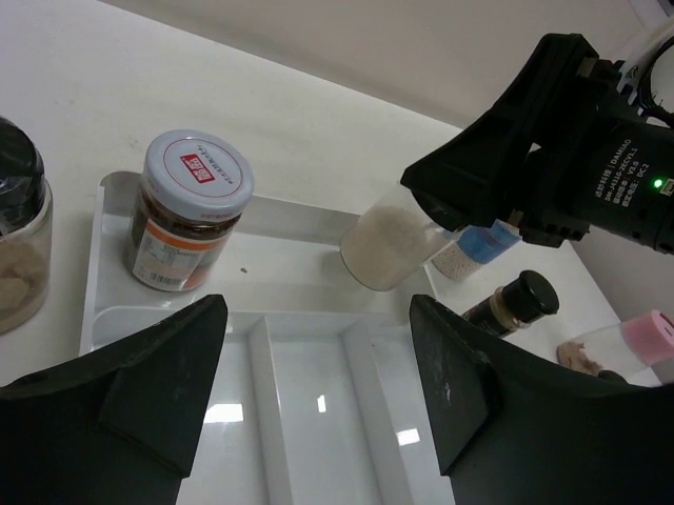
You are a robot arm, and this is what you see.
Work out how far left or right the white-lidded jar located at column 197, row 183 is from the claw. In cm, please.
Left 6.7 centimetres.

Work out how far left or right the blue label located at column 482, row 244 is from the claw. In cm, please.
Right 16.0 centimetres.

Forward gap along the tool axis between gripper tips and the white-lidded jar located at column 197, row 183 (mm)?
92 millimetres.

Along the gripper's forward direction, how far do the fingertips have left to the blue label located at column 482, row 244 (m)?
0.192 metres.

